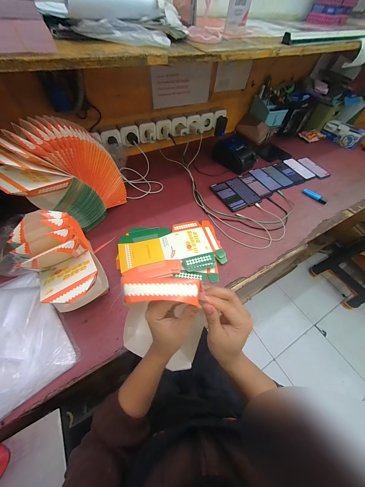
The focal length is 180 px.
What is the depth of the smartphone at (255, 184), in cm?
80.1
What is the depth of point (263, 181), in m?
0.827
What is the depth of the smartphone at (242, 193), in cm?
77.4
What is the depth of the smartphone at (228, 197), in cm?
74.8
